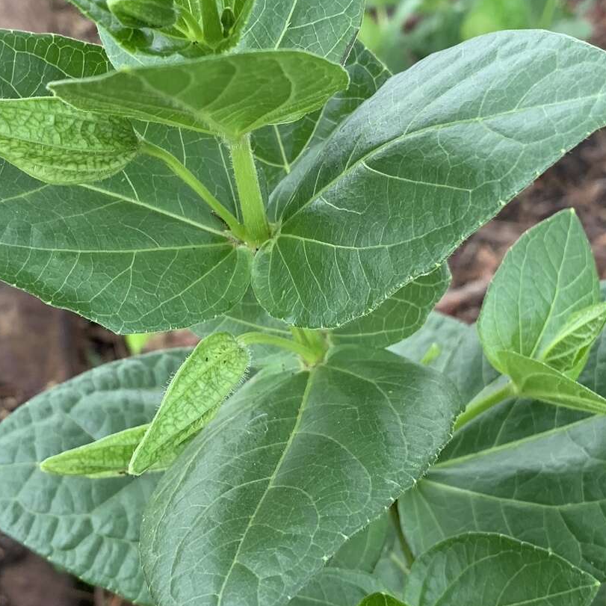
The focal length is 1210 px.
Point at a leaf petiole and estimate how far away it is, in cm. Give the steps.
Location: (194, 185)
Edge pixels: (142, 140), (243, 232)
Size in pixels = sqrt((243 - 142)^2 + (232 - 140)^2) = 137 px
Actual size ≈ 2.3 cm
Depth = focal length * actual size / size in pixels = 1210 * 2.3 / 137 = 20.3 cm
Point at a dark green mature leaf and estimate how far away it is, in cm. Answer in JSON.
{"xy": [19, 216], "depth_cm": 19.5}
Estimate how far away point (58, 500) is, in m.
0.241
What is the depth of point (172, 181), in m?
0.208
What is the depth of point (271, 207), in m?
0.209
